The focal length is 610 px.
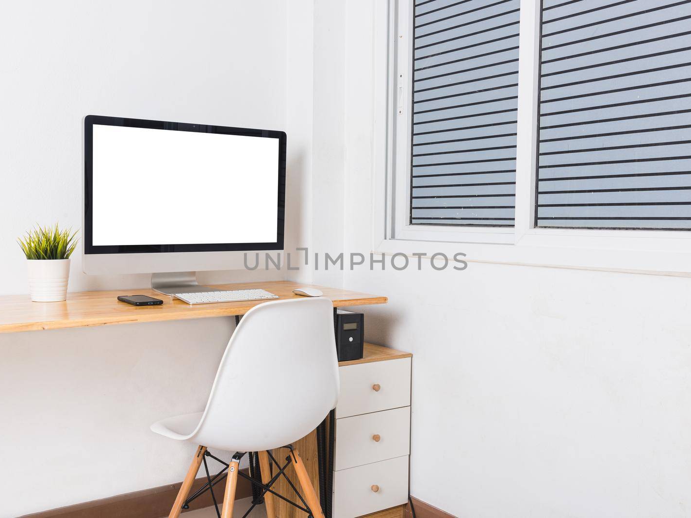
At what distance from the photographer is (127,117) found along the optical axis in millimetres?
2086

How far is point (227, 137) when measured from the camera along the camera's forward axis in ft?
6.50

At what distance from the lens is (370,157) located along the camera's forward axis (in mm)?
2327

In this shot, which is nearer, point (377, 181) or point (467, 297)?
point (467, 297)

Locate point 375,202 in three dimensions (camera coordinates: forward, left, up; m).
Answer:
(2.30, -0.11, 0.22)

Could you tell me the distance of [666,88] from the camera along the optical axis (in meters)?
1.52

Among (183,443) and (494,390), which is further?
(183,443)

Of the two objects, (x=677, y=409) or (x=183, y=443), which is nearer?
(x=677, y=409)

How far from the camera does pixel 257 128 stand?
2.34 meters

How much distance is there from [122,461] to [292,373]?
979mm

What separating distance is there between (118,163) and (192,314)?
53cm

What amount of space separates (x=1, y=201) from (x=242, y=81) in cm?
96

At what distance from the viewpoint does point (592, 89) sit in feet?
5.49

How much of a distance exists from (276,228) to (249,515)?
41.6 inches

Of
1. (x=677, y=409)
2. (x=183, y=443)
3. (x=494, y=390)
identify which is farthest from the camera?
(x=183, y=443)

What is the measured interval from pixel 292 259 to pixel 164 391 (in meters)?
0.71

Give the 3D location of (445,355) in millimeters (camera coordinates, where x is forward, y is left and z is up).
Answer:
(2019, -331, -321)

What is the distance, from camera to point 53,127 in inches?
77.3

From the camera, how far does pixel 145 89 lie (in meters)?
2.13

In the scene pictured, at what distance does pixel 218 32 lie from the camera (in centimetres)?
229

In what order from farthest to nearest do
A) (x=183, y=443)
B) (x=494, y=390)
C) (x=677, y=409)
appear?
(x=183, y=443) → (x=494, y=390) → (x=677, y=409)

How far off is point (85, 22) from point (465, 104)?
4.22 ft

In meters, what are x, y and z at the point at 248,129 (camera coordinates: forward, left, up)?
(2.01, 0.32, 0.42)
